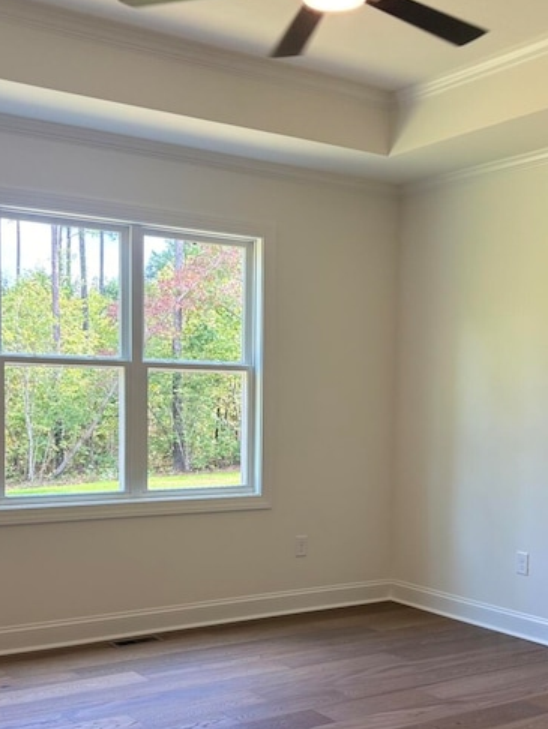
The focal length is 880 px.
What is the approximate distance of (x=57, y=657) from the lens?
432cm

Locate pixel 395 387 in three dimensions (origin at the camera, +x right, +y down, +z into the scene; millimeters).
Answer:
(799, 158, 5784)

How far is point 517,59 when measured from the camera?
14.1 feet

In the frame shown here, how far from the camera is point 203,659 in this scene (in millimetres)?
4298

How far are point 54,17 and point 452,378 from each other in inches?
115

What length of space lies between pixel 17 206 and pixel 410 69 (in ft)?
6.86

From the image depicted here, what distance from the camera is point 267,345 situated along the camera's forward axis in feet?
17.2

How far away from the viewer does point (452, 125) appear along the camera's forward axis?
465 cm

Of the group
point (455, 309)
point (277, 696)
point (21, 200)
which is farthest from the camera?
point (455, 309)

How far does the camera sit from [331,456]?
18.0ft

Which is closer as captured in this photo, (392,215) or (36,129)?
(36,129)

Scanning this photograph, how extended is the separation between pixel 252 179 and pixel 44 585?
8.39 ft

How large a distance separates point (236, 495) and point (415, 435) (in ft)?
4.16

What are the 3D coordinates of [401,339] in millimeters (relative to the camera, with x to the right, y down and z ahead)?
(831, -154, 5764)

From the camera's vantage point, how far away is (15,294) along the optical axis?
456 centimetres

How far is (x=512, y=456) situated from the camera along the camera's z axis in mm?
4932

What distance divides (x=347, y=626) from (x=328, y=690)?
3.83 ft

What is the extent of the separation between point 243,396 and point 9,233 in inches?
62.5

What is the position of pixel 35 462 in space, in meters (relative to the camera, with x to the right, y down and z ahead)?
(-1.24, 0.51, 4.57)

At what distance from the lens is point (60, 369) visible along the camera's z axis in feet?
15.3

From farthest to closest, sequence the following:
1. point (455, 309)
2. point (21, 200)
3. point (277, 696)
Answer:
point (455, 309), point (21, 200), point (277, 696)

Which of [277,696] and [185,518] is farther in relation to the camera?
[185,518]
